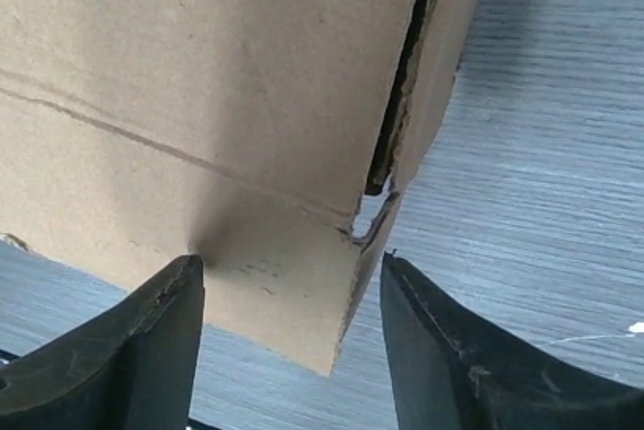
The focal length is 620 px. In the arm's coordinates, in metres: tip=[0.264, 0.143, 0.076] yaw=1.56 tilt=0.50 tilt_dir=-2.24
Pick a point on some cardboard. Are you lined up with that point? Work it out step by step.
Cardboard: at (126, 38)
Going straight down, the gripper lands at: (286, 265)
Offset right in the picture ≈ -0.033 m
Offset up in the picture ≈ 0.054 m
Picture right, in the arm's axes = (cos(yaw), sin(yaw)) = (cos(1.56), sin(1.56)) = (0.011, 1.000)
Picture up, in the arm's axes = (-sin(yaw), cos(yaw)) = (-1.000, 0.011)
Move = offset right × picture right + offset up × picture up = -0.033 × (0.011, 1.000) + 0.054 × (-1.000, 0.011) = (-0.054, -0.032) m
New position = tip + move = (0.264, 0.143) + (-0.054, -0.032) = (0.210, 0.111) m
Distance to move = √((-0.054)² + (-0.032)²) = 0.063 m
Lined up (within 0.02 m)? 0.063 ≥ 0.02, so no
